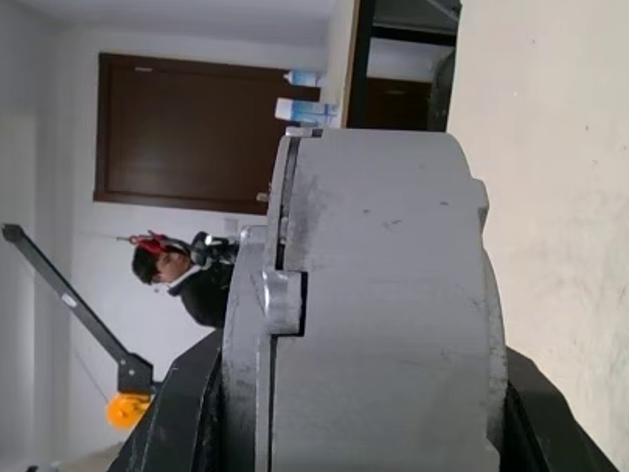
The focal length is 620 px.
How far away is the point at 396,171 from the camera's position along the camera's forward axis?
87 millimetres

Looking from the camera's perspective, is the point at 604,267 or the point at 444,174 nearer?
the point at 444,174

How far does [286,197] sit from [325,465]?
3.5 cm

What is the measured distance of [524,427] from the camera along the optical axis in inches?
2.88

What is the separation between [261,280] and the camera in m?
0.079

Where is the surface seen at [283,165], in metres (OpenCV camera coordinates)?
(-0.004, -0.010, 0.089)

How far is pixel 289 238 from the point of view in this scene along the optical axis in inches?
3.02

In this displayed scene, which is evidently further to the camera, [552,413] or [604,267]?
[604,267]

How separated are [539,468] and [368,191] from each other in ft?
0.129

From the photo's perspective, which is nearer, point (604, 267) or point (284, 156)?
point (284, 156)

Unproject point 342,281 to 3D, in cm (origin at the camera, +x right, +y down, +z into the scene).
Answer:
(0.3, 0.5, 7.3)

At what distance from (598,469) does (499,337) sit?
0.017 metres

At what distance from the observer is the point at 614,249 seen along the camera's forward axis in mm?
339

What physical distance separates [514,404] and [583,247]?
12.84 inches

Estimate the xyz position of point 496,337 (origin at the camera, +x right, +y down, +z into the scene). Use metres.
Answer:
(0.021, 0.012, 0.074)

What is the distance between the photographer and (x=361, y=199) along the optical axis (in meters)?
0.083

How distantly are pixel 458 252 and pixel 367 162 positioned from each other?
21 mm

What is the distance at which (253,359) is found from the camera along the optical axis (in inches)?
3.02

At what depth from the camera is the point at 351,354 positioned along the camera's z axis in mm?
69

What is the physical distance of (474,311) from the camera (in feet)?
0.236
